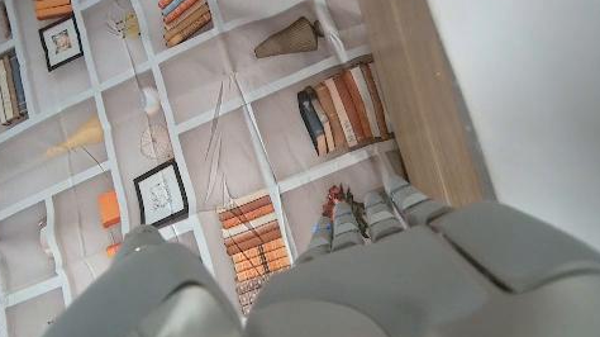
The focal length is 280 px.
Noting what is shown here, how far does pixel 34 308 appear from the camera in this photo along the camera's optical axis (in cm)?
57.5

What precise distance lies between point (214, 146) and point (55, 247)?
389mm

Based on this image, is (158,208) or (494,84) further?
(158,208)

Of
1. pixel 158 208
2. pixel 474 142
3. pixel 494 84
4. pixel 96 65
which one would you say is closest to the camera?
pixel 494 84

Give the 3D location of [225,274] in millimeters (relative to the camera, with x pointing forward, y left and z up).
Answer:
(510, 134, -177)

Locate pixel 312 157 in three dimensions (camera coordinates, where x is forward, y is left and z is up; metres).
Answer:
(0.512, -0.023, 0.017)

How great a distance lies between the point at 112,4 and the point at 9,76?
0.973 ft

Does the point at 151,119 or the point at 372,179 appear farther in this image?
the point at 151,119

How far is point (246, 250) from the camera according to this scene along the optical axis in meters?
0.510

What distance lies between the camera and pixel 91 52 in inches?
25.43

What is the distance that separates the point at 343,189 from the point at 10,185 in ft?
2.393

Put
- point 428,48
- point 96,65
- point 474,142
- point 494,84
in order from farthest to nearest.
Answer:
point 96,65 → point 428,48 → point 474,142 → point 494,84

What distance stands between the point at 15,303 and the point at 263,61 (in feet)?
2.243

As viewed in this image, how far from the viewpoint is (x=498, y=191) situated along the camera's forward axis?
0.678 ft

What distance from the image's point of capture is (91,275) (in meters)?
0.561

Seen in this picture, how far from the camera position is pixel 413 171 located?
0.444 metres

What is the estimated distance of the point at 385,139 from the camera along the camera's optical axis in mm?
512

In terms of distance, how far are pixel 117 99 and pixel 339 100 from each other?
47.6 centimetres

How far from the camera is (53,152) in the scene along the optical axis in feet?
2.048

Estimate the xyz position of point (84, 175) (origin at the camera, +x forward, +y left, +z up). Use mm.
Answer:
(601, 454, -14)

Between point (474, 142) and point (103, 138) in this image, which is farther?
point (103, 138)

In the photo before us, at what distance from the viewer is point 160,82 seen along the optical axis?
0.600m

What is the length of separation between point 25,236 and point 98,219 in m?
0.176
